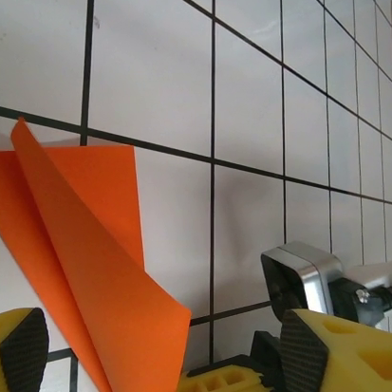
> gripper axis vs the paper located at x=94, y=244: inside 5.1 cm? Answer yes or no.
Yes
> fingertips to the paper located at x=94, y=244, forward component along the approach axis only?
5 cm
